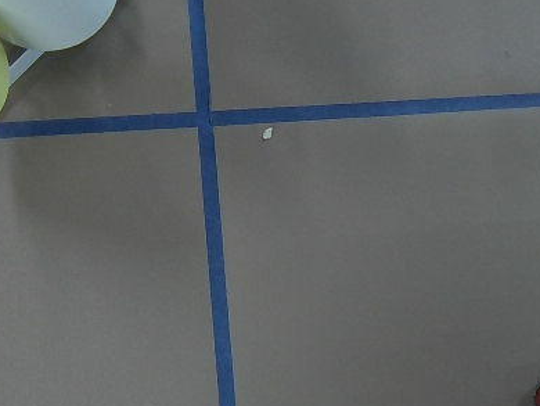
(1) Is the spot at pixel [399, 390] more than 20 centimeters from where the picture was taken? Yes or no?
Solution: yes
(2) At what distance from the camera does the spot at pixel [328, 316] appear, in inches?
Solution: 15.9 inches
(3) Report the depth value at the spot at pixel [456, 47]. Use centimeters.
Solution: 43.0 centimeters
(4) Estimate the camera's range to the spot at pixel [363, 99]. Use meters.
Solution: 0.424 meters
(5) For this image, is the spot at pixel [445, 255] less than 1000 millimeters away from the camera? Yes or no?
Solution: yes
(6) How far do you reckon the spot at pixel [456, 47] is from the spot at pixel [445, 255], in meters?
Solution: 0.141 meters
